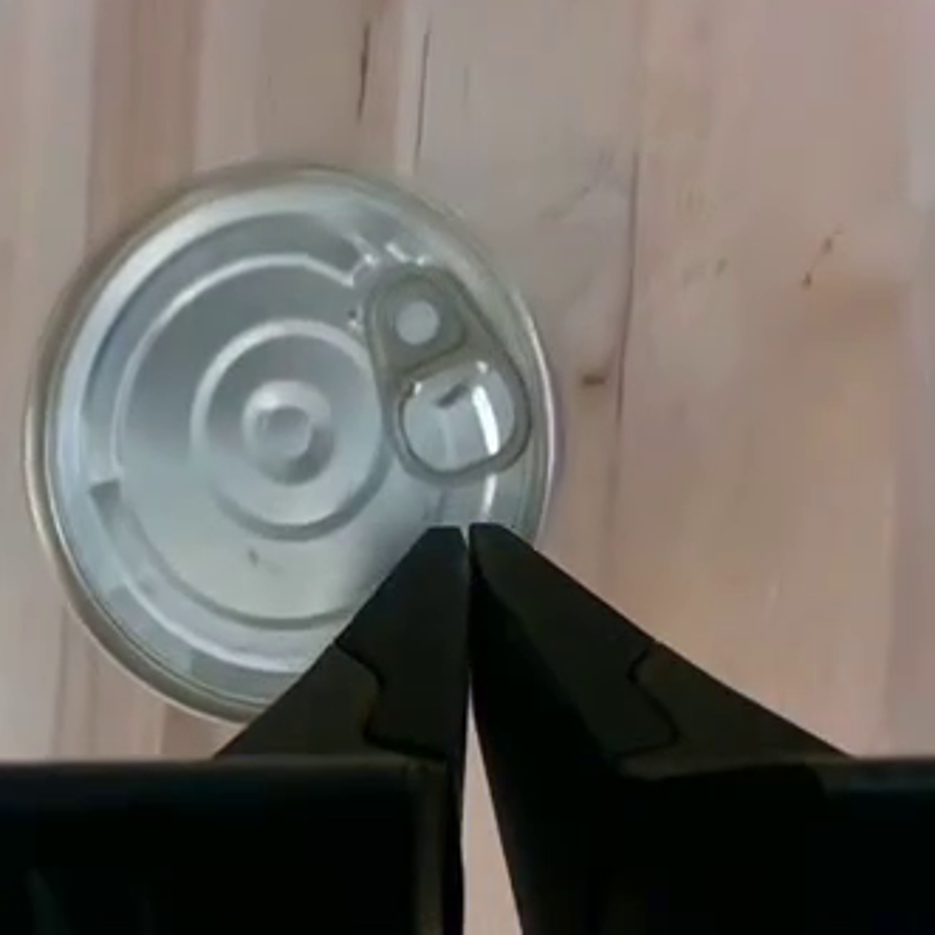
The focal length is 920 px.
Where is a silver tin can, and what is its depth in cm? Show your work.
Location: (295, 402)
Edge pixels: (58, 555), (496, 275)
Apparent span = √((496 − 58)² + (555 − 275)²) = 520 px
True span ≈ 8.2 cm
Depth = focal length × true span ÷ apparent span = 920 × 8.2 ÷ 520 = 14.5 cm
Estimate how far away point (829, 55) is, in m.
0.155
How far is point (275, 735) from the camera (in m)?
0.061
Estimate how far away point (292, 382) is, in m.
0.142
